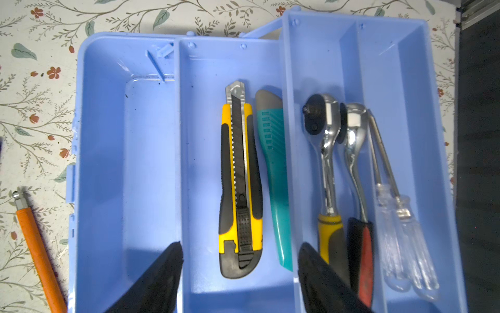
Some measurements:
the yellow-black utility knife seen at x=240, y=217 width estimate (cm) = 3.4
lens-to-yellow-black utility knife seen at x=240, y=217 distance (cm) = 15.0
